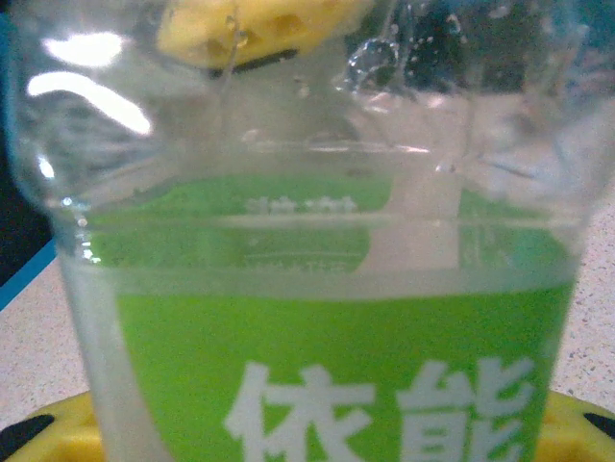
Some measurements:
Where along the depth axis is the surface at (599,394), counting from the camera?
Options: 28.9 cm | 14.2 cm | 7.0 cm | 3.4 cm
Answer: 28.9 cm
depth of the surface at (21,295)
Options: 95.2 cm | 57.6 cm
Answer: 57.6 cm
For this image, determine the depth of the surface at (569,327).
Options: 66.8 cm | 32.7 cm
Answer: 32.7 cm
